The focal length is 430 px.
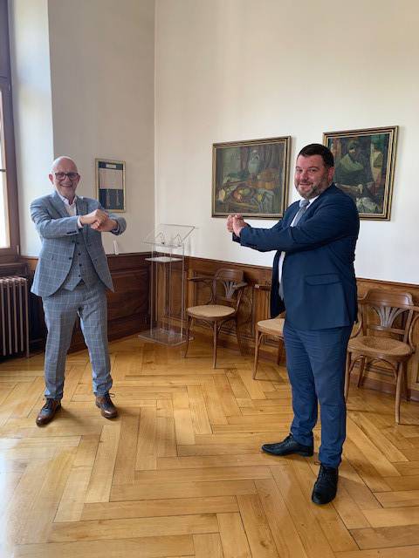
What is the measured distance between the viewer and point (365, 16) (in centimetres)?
319

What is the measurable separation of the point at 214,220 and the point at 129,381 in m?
1.80

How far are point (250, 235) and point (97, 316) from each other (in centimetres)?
124

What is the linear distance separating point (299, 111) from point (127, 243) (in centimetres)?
217

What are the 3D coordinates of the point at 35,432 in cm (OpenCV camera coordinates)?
(-107, 95, 265)

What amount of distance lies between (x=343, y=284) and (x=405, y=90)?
6.18ft

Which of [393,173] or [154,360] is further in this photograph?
[154,360]

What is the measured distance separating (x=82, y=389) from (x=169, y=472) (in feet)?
4.13

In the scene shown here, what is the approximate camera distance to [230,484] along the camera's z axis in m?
2.21

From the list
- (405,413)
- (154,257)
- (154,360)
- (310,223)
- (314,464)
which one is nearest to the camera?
(310,223)

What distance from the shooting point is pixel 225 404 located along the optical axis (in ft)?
10.2

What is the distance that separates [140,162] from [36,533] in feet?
11.9

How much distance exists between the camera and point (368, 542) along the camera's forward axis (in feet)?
6.06

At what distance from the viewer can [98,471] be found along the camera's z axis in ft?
7.52

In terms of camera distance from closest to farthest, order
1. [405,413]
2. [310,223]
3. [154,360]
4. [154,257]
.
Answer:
[310,223]
[405,413]
[154,360]
[154,257]

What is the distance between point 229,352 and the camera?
423 centimetres

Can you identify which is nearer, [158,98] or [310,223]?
[310,223]

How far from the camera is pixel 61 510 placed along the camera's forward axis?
1.99m

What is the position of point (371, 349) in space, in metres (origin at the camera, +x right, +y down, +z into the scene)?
(1.11, 0.48, 2.96)

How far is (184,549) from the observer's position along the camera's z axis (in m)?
1.78

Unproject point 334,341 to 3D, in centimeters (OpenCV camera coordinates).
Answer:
(61, 30, 209)

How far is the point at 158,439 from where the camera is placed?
2609 mm

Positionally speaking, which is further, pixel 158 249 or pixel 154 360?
pixel 158 249
